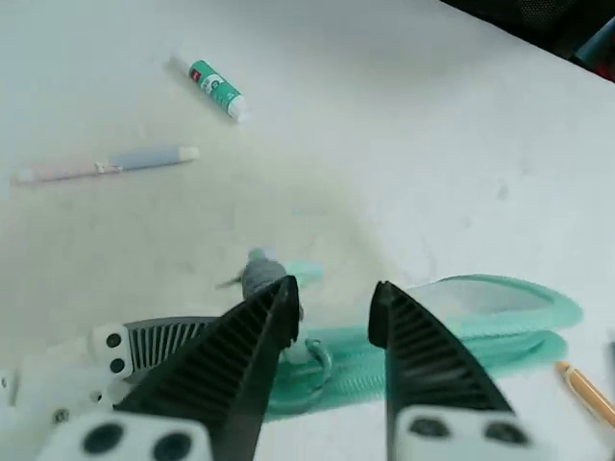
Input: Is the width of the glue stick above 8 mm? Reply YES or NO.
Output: YES.
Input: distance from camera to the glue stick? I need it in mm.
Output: 358 mm.
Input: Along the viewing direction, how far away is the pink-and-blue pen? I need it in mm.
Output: 342 mm.
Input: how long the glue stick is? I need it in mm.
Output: 83 mm.
